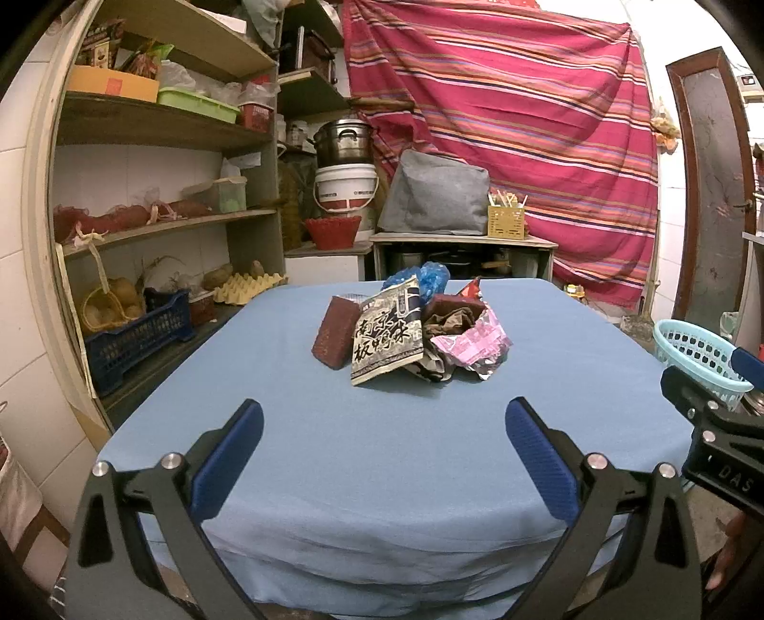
(1) Any table in view?
Solution: yes
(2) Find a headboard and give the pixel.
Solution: I can't answer that: there isn't a headboard in the photo.
(3) Longest visible extent of the dark red block at (334,332)?
Solution: 92 mm
(4) Please report the distance between the lens and the pink foil wrapper.
Solution: 312 mm
